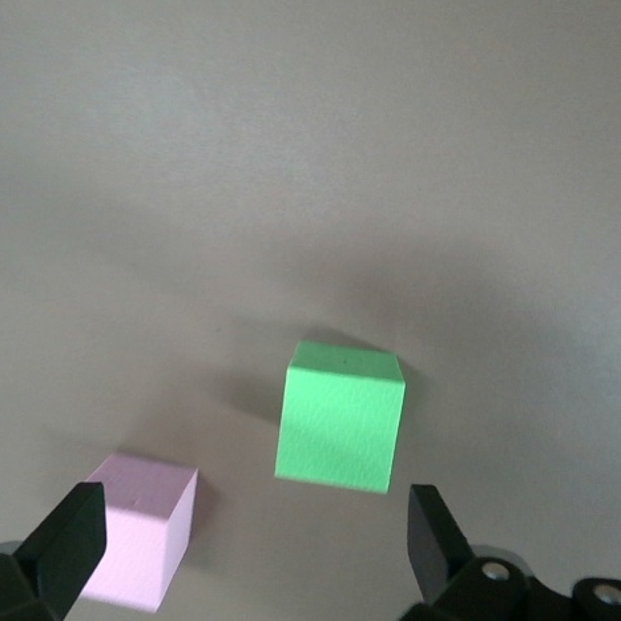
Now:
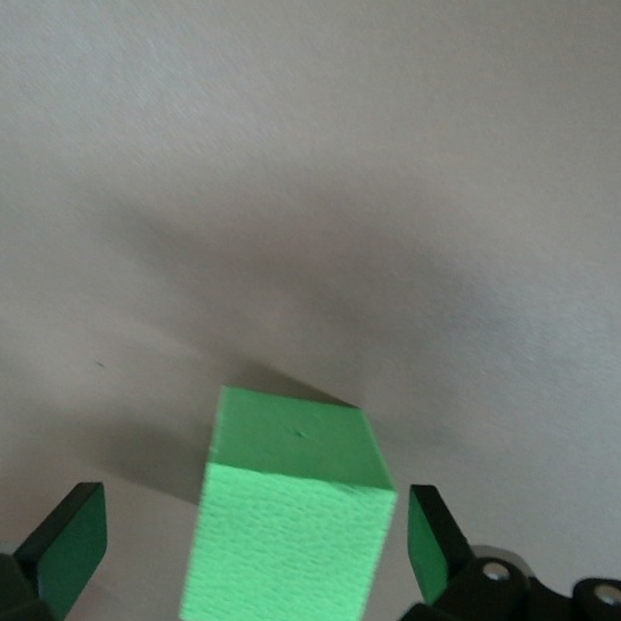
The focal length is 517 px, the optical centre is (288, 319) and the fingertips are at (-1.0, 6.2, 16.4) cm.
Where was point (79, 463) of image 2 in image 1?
[205, 400]
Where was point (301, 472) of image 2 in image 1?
[344, 373]
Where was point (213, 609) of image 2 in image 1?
[294, 468]
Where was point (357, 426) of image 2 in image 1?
[388, 360]
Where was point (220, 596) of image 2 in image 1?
[298, 460]
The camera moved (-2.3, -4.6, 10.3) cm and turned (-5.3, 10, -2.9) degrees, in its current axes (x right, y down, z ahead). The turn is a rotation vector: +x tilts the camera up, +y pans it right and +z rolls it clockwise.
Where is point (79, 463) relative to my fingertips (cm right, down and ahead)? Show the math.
In image 1: (205, 400)
Lens distortion: small
Without the rotation = (205, 400) rotated by (5.3, -10, 2.9) degrees = (107, 347)
Disparity in y = 347 - 463 = -116 px
Pixels from centre = 347 - 319 = 28 px
Depth = (focal length * move down - pixels from centre * move ahead) / disparity = (517 * (-4.6) - 28 * 10.3) / (-116) = (-2378.2 - 288.4) / (-116) = -2666.6 / (-116) = 23.0 cm
Right of the camera = (x - centre x) * depth / focal length = (79 - 288) * 23.0 / 517 = -9.3 cm
Down from the camera = (y - centre y) * depth / focal length = (463 - 319) * 23.0 / 517 = 6.4 cm
From the fingertips = (right, down, depth) - fingertips = (-9.3, 6.4, 23.0) - (-1.0, 6.2, 16.4) = (-8.3, 0.2, 6.6) cm
Between the fingers? no
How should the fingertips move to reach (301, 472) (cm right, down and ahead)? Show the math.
In image 1: (344, 373)
Lens distortion: small
Without the rotation = (344, 373) rotated by (5.3, -10, 2.9) degrees = (252, 325)
Disparity in y = 325 - 472 = -147 px
Pixels from centre = 325 - 319 = 6 px
Depth = (focal length * move down - pixels from centre * move ahead) / disparity = (517 * (-4.6) - 6 * 10.3) / (-147) = (-2378.2 - 61.8) / (-147) = -2440 / (-147) = 16.6 cm
Right of the camera = (x - centre x) * depth / focal length = (301 - 288) * 16.6 / 517 = 0.4 cm
Down from the camera = (y - centre y) * depth / focal length = (472 - 319) * 16.6 / 517 = 4.9 cm
From the fingertips = (right, down, depth) - fingertips = (0.4, 4.9, 16.6) - (-1.0, 6.2, 16.4) = (1.4, -1.3, 0.2) cm
Between the fingers? maybe
